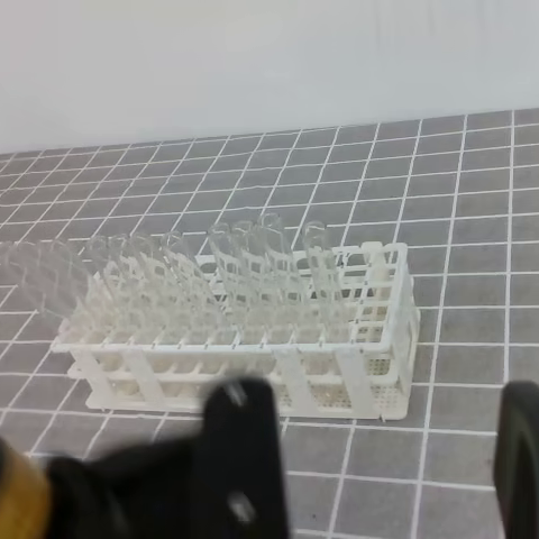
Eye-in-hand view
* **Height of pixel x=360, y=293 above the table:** 0.055 meters.
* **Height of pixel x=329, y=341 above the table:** 0.068 meters.
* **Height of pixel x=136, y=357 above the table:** 0.056 meters.
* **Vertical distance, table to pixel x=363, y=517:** 0.000 meters.
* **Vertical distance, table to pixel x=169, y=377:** 0.034 meters.
